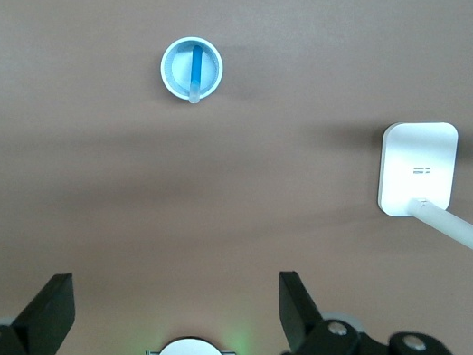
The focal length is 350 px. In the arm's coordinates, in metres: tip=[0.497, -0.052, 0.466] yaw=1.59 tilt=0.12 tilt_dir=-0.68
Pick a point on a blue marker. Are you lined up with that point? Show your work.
Blue marker: pixel (196, 52)
Spot straight below the gripper: (211, 131)
Error right in the image ≈ -0.020 m
Error up in the image ≈ 0.131 m
Image right, in the arm's axes = (cos(yaw), sin(yaw)) = (cos(1.59), sin(1.59)) = (-0.019, 1.000)
Image up, in the arm's axes = (-sin(yaw), cos(yaw)) = (-1.000, -0.019)
Move = error right * image right + error up * image up = -0.020 * (-0.019, 1.000) + 0.131 * (-1.000, -0.019) = (-0.131, -0.022) m
Target = tip + move = (0.497, -0.052) + (-0.131, -0.022) = (0.366, -0.074) m
Distance to move = sqrt((-0.131)^2 + (-0.022)^2) = 0.133 m
Lined up (within 0.02 m)? 0.133 >= 0.02, so no
